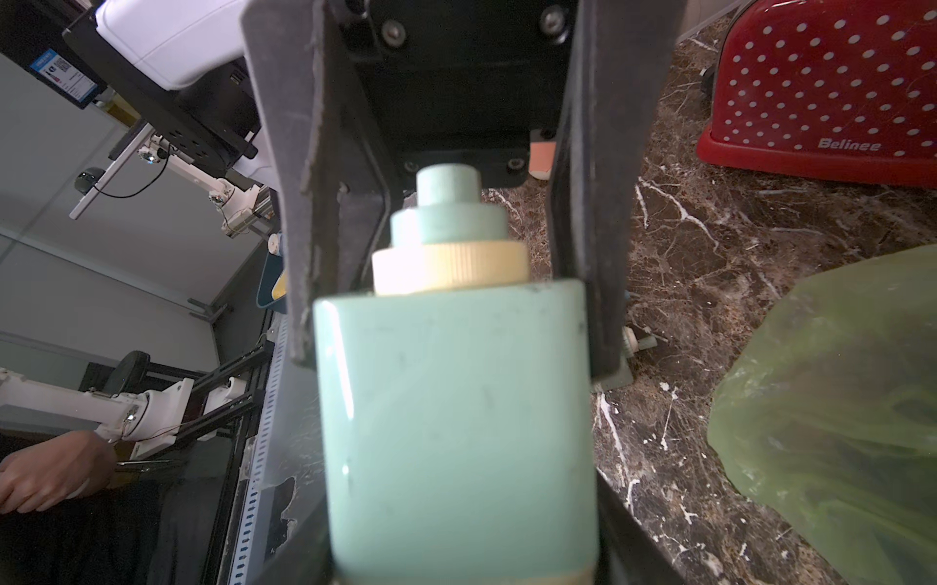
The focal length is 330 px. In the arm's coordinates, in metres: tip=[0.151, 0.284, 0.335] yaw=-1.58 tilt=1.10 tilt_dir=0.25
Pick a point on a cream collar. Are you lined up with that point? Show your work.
Cream collar: at (452, 263)
Where the gripper would land if lowered straight down: (469, 478)
Offset right in the picture ≈ 0.024 m, ignoring height (the point only appears left of the landing spot because of the viewpoint)
Offset up in the picture ≈ 0.027 m
Picture right, in the arm's axes = (cos(yaw), sin(yaw)) = (cos(-1.58), sin(-1.58)) = (-0.009, -1.000)
Picture up, in the arm's axes = (-sin(yaw), cos(yaw)) = (1.000, -0.009)
Move = offset right * picture right + offset up * picture up = 0.024 * (-0.009, -1.000) + 0.027 * (1.000, -0.009) = (0.027, -0.024) m
Target = tip + move = (0.151, 0.284) + (0.027, -0.024) = (0.178, 0.260) m
Distance to move = sqrt(0.027^2 + (-0.024)^2) = 0.036 m
Lined up (within 0.02 m)? 0.036 >= 0.02, so no
